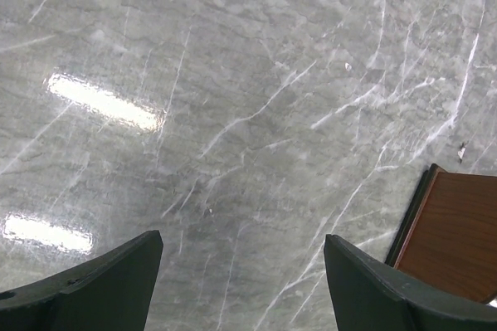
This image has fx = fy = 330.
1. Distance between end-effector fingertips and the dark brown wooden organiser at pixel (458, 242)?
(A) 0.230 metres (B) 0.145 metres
A
